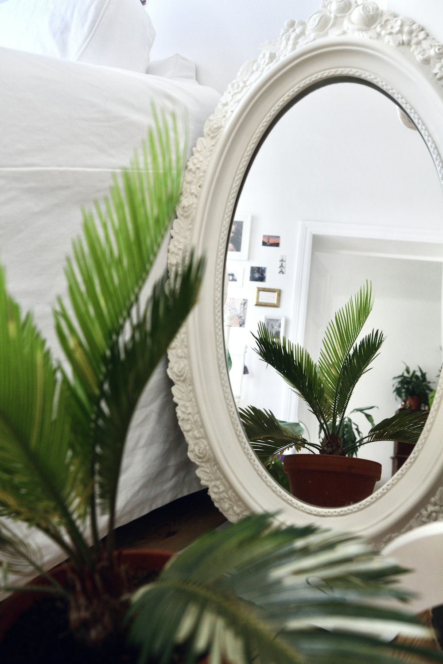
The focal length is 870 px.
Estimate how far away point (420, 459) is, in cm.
113.8
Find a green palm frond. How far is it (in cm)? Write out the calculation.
Position in the image: (118, 305)
Endpoints: (95, 540), (155, 112)
Apparent size = √((155 − 95)² + (540 − 112)²) = 432 px
Physical size ≈ 40.0 cm
Depth = focal length × physical size ÷ apparent size = 870 × 40.0 ÷ 432 = 80.6 cm
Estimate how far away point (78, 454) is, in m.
0.811
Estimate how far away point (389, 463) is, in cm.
117.5
